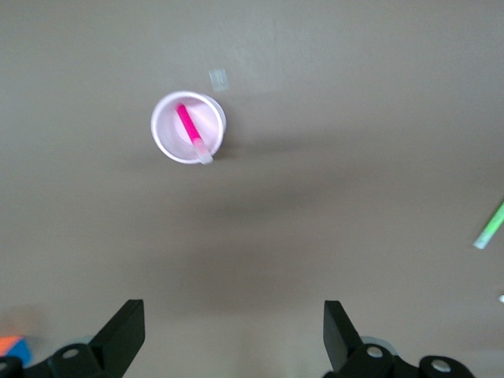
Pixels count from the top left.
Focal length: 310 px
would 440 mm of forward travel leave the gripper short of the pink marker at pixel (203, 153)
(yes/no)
No.
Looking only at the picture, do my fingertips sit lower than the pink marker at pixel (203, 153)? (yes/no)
Yes.
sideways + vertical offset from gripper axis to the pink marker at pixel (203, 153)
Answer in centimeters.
Go 5.6 cm left and 9.1 cm up.
